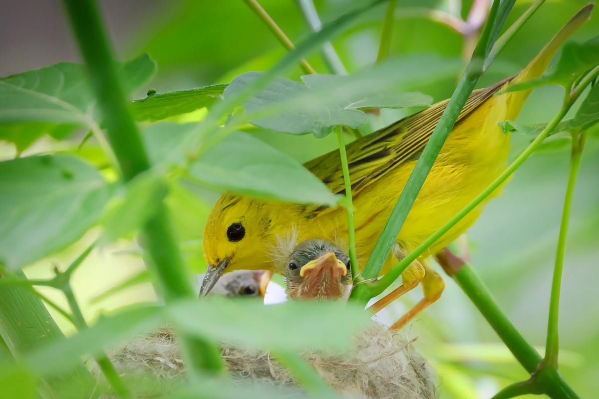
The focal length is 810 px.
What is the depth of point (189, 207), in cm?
29.5
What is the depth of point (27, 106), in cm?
17.9
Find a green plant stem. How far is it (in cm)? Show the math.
Position in the image: (559, 256)
Endpoints: (547, 365), (575, 134)
Span in the image = √((575 - 547)² + (365 - 134)²) = 233 px
Physical span ≈ 6.5 cm
Distance = focal length × physical span / span in the image = 810 × 6.5 / 233 = 22.6 cm
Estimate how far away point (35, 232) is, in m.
0.159
